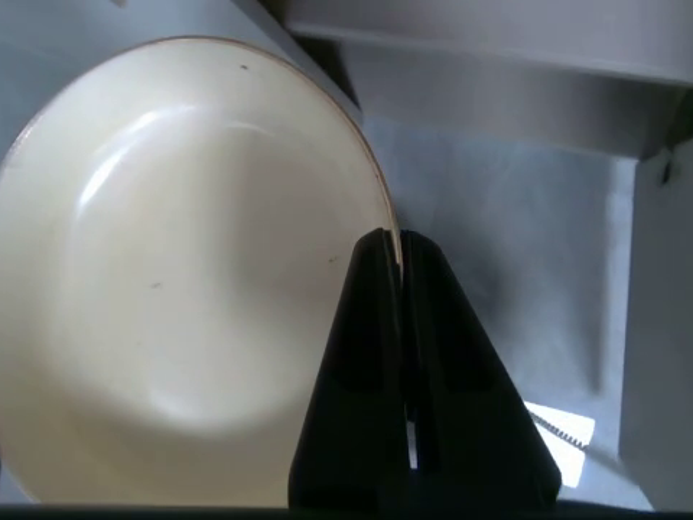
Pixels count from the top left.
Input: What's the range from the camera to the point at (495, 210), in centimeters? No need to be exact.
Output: ~73 cm
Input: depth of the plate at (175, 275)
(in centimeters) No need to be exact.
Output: ~16 cm
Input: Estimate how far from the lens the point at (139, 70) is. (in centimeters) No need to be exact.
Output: ~15 cm
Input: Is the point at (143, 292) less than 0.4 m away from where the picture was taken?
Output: Yes
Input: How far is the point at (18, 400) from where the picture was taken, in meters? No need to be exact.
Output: ~0.15 m
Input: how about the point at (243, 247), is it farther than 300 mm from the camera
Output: No
